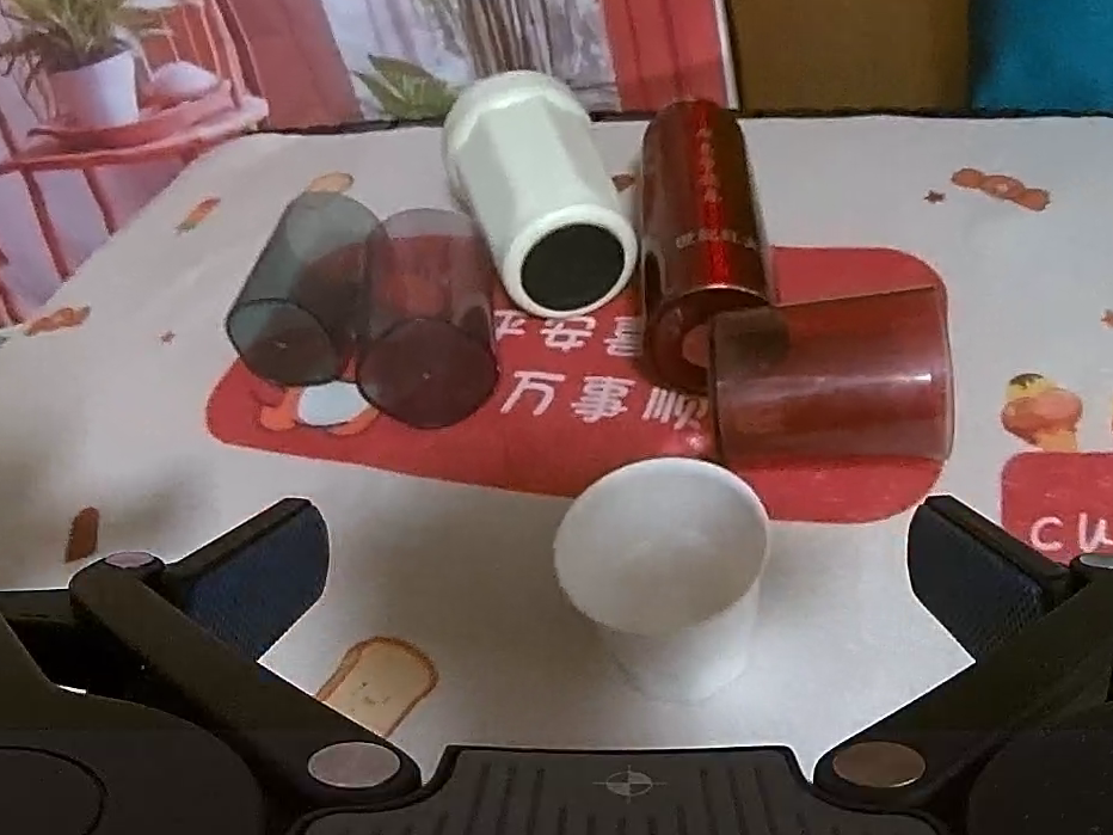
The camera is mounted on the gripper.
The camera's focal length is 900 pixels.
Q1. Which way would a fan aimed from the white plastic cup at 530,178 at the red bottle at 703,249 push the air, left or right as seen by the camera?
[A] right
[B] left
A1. A

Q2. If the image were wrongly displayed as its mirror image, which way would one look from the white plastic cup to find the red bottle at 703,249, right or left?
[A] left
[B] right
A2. A

